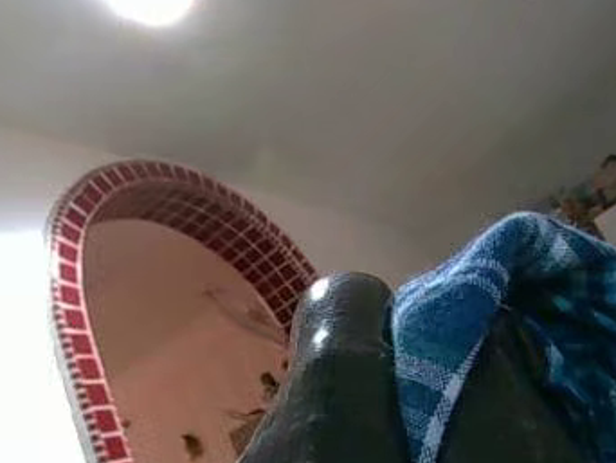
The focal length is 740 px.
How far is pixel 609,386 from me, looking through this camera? Around 90 mm.
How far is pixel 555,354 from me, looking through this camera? Around 82 mm.
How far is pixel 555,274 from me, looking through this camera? Around 93 mm.
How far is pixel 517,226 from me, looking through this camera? Around 91 mm.
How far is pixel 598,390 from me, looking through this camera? Around 90 mm.
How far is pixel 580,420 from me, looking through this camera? Around 83 mm.
